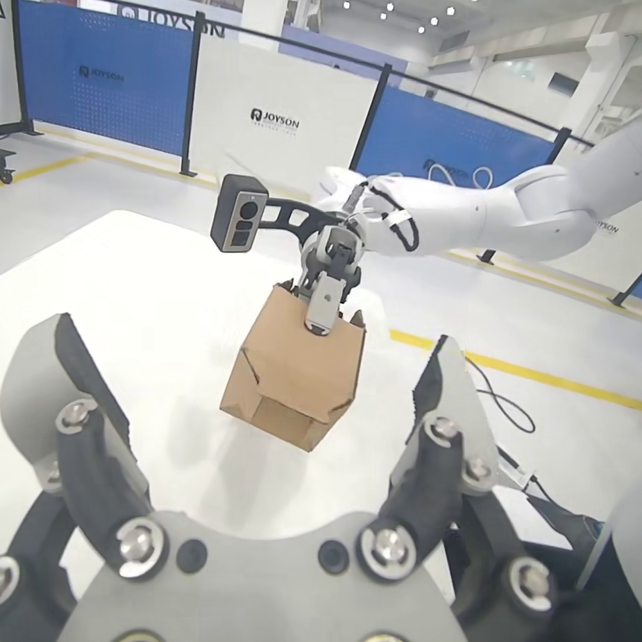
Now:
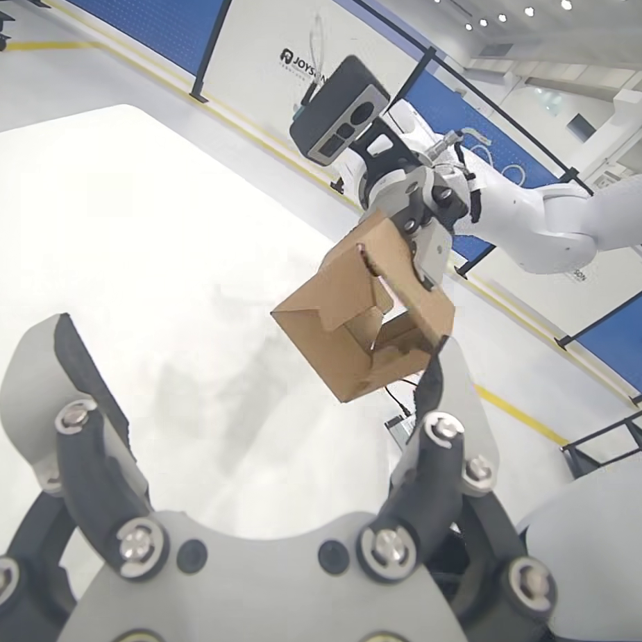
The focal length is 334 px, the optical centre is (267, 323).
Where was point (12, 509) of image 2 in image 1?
hidden
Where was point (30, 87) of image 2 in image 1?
[40, 208]
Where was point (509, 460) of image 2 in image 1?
[595, 445]
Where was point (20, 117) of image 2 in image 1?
[37, 237]
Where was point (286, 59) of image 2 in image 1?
[256, 117]
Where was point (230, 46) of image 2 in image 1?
[205, 121]
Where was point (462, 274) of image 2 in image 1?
[487, 261]
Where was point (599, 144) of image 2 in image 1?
[586, 95]
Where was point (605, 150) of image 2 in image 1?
[595, 98]
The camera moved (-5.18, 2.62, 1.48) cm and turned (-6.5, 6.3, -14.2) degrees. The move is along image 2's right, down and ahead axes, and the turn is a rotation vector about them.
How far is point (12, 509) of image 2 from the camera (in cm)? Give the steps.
Same point in image 1: hidden, so can't triangulate
Depth ≈ 19.3 cm
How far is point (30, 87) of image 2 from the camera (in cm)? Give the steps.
Same point in image 1: (40, 208)
Lens distortion: too large to triangulate
Depth ≈ 162.3 cm
